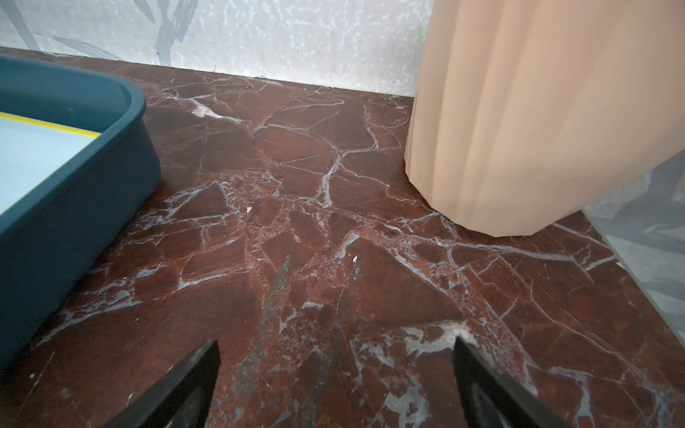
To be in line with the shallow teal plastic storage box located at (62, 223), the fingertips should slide 0.153 metres left.
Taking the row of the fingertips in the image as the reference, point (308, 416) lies below it.
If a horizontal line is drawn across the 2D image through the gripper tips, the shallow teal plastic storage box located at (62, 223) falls above it.
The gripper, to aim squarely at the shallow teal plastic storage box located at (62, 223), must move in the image up.
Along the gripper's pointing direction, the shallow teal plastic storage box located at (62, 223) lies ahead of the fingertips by 0.054 metres.
